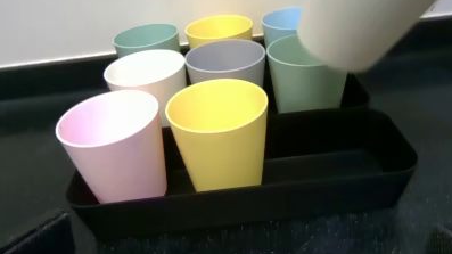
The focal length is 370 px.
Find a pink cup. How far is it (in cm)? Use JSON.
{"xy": [111, 142], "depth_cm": 24.5}
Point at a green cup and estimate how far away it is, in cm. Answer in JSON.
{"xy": [305, 74], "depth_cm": 32.0}
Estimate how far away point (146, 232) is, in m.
0.28
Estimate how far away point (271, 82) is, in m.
0.37
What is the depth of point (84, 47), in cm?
48.7
